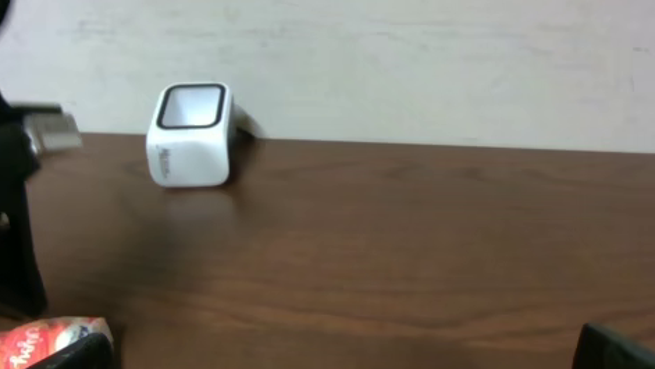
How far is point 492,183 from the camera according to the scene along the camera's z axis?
0.500 m

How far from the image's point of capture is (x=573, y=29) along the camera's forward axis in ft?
1.661

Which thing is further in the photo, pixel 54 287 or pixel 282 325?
pixel 54 287

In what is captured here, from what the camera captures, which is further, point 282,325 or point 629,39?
point 629,39

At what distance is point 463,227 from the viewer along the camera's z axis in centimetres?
42.6

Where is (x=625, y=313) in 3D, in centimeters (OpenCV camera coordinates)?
(21.9, 9.5, 31.9)

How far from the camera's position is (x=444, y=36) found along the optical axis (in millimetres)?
533

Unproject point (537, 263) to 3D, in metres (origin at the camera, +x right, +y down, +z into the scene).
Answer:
(0.178, 0.067, 0.373)

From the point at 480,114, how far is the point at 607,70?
14.8cm

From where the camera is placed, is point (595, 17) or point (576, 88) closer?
point (595, 17)

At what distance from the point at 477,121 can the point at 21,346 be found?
513 millimetres

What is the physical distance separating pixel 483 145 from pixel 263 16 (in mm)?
320

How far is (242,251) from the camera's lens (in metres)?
0.403

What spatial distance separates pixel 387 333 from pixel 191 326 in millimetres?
141

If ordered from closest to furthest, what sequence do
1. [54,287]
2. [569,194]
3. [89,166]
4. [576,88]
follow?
[54,287], [569,194], [576,88], [89,166]

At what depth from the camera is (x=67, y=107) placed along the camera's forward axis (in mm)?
660

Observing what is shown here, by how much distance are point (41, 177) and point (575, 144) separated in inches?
25.93

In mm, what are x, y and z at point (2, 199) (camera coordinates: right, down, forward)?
(-163, 8, 229)

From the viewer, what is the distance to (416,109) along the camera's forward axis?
577mm

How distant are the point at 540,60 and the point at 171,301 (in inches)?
18.62

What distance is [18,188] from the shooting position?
0.236m

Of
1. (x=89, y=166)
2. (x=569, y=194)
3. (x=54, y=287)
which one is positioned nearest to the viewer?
(x=54, y=287)

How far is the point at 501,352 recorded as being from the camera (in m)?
0.293
